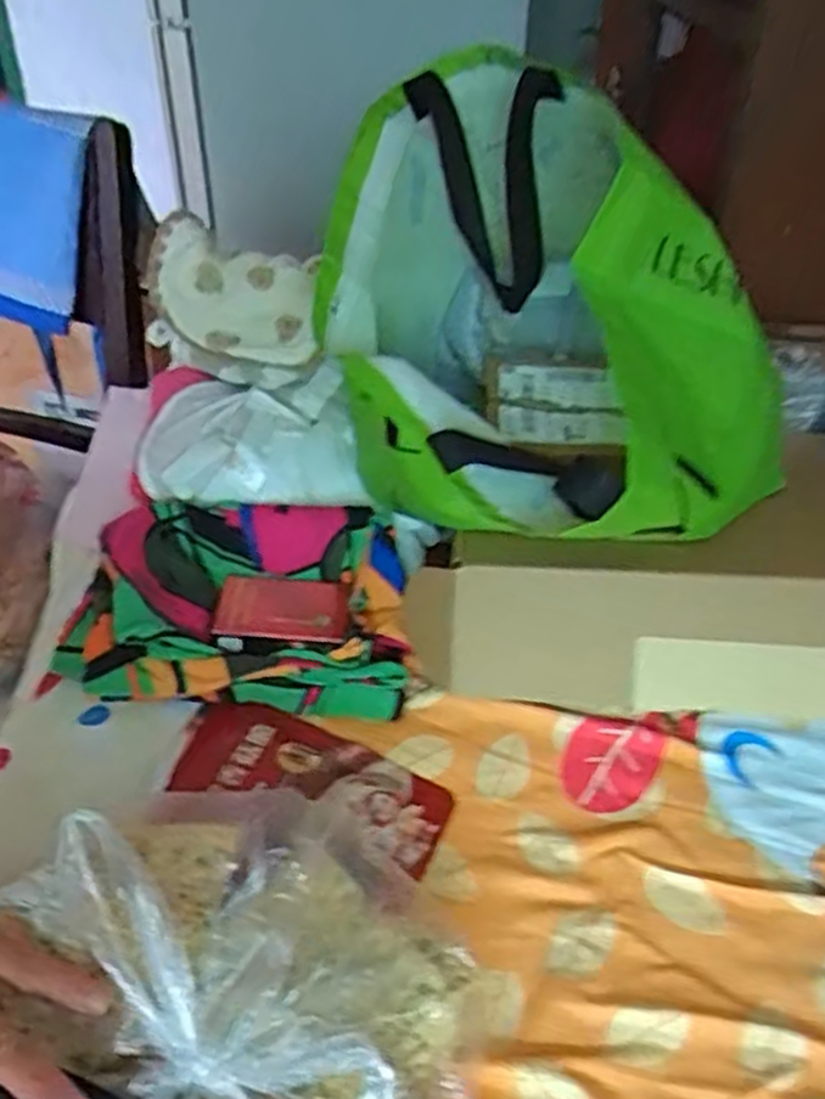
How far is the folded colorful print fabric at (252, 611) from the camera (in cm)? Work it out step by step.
Endpoints: (54, 652), (409, 679)
Physical size ≈ 24.2 cm
Size in pixels = √((409 − 54)² + (679 − 652)²) = 356 px
Focal length ≈ 880 px
Depth = focal length × physical size ÷ size in pixels = 880 × 24.2 ÷ 356 = 59.8 cm
